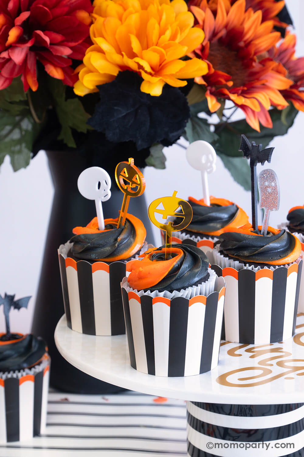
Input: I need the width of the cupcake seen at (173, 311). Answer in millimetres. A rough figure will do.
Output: About 62 mm.
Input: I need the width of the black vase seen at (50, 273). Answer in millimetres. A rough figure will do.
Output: About 97 mm.
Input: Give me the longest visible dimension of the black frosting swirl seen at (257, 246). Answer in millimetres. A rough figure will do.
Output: My estimate is 50 mm.
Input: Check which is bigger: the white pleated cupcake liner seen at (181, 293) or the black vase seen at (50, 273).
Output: That would be the black vase.
